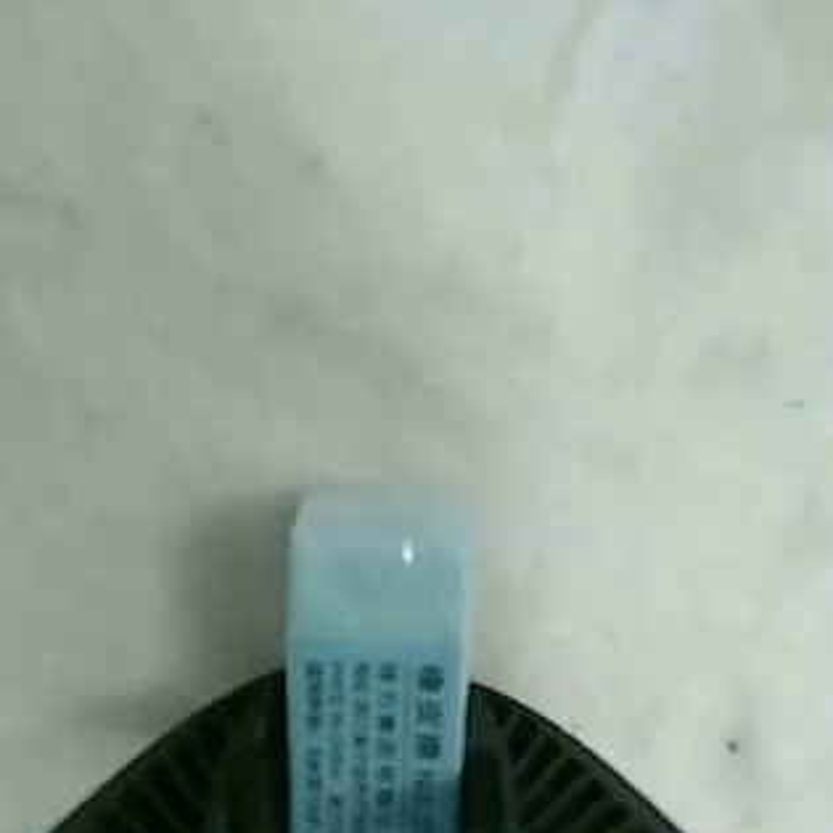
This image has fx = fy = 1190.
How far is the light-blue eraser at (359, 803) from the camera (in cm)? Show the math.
Real size ≈ 1.6 cm
Opposite edges: (289, 803), (458, 803)
Apparent size = 458 - 289 = 169 px
Distance from the camera = focal length * real size / apparent size = 1190 * 1.6 / 169 = 11.3 cm
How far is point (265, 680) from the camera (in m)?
0.121
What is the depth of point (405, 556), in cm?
10.8
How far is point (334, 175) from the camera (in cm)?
11.2
